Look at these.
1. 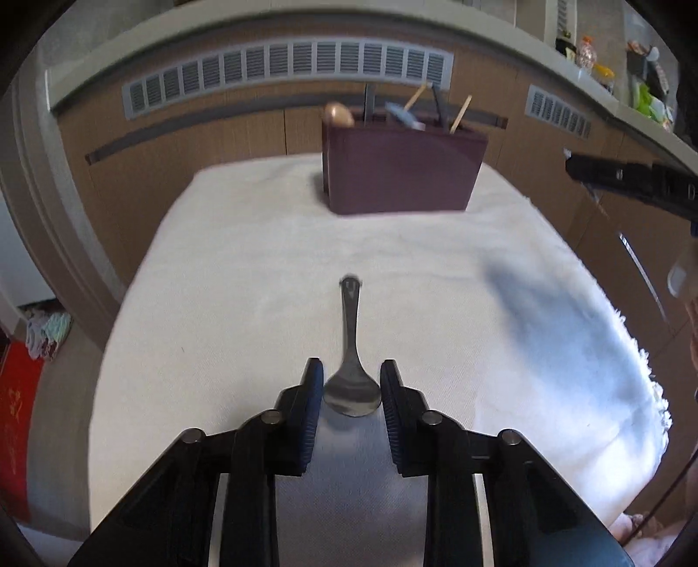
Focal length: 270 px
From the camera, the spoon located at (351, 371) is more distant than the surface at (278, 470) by 98mm.
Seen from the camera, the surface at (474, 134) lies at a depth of 258mm.
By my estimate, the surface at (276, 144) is 404mm from the camera.
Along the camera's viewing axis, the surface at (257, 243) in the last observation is 247mm out.
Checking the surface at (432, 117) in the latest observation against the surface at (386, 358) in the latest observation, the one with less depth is the surface at (386, 358) in the latest observation.
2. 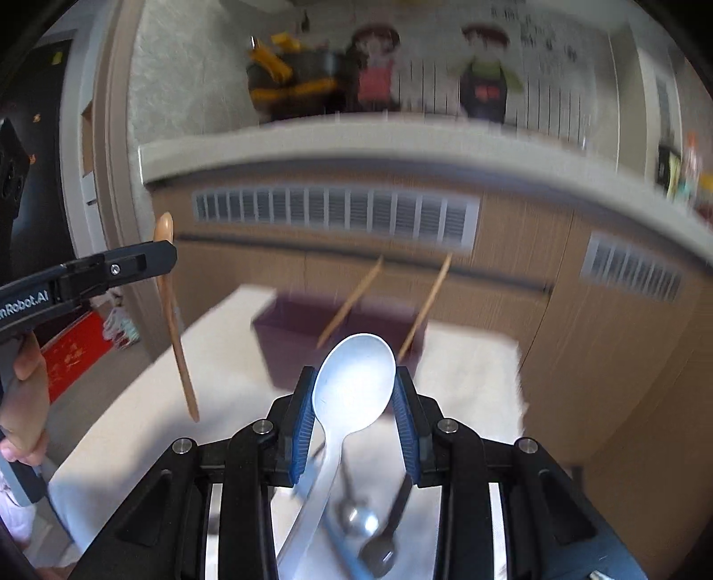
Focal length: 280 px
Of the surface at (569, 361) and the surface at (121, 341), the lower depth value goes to the surface at (569, 361).
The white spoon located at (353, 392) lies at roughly 118mm from the camera.
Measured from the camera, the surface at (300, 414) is 87mm away.
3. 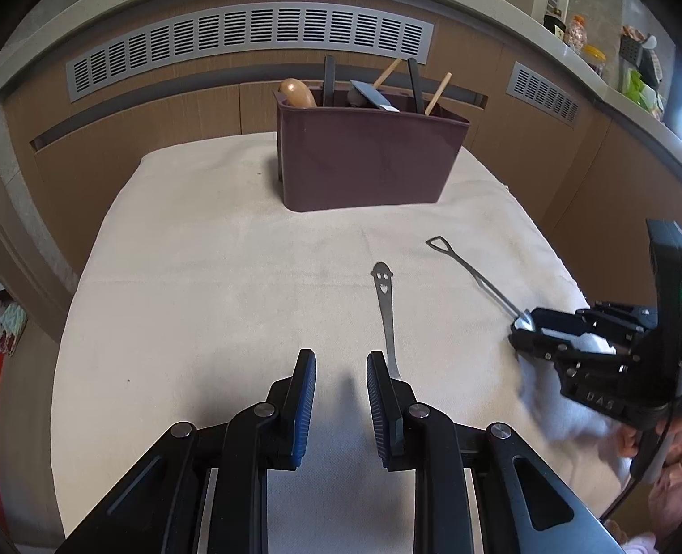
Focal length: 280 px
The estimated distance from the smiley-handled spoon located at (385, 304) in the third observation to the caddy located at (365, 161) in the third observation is 126mm.
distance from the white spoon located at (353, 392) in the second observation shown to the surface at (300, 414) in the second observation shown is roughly 36mm
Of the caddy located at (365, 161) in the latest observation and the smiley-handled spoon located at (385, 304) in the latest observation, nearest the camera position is the smiley-handled spoon.
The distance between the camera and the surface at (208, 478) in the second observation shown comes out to 64mm.
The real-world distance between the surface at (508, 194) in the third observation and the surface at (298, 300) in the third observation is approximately 337mm.
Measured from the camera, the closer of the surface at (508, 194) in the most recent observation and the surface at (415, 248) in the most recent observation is the surface at (415, 248) in the most recent observation.
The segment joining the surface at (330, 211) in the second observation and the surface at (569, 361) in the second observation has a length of 518mm.
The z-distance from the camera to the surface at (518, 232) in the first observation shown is 287mm.
